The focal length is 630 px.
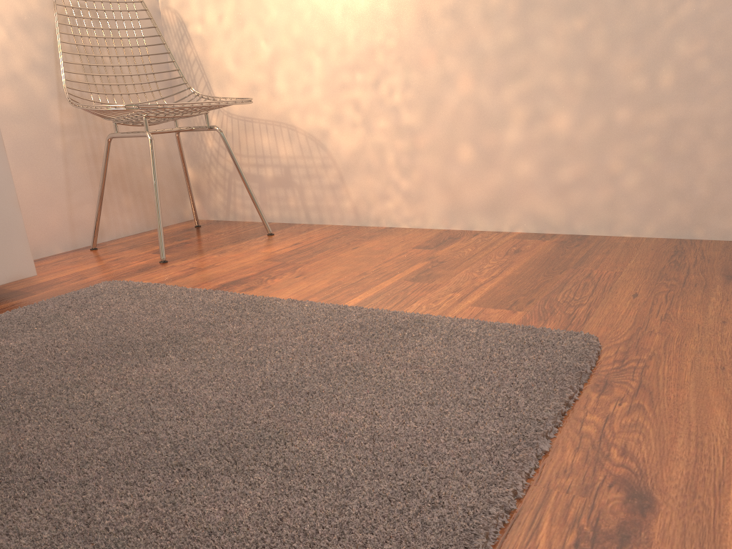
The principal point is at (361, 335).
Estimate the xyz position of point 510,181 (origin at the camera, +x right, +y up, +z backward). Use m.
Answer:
(0.47, 0.49, -2.01)

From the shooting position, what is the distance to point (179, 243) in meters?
2.26

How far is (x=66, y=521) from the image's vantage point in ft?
2.26

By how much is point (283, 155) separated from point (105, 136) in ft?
2.15

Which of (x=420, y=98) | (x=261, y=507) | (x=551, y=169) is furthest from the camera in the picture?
(x=420, y=98)

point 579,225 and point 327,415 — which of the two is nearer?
point 327,415

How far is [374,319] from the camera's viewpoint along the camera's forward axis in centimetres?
126

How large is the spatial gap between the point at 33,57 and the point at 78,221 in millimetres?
545

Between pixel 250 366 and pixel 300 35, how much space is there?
1.59 m

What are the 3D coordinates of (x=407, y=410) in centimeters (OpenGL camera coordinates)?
(6, -10, -87)

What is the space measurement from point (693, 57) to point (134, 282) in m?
1.59

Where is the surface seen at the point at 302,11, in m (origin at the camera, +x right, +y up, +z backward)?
(-0.20, 1.12, -2.18)

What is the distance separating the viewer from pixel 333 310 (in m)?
1.32

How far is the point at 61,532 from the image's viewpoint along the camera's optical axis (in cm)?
67

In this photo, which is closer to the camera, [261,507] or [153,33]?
[261,507]

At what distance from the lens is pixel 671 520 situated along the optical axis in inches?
25.7

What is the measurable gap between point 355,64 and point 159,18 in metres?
0.91

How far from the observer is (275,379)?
39.5 inches

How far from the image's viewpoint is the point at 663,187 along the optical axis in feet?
5.87

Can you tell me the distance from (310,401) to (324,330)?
11.9 inches

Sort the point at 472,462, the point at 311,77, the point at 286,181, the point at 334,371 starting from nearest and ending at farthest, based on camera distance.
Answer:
the point at 472,462 < the point at 334,371 < the point at 311,77 < the point at 286,181

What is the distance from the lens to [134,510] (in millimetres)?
694
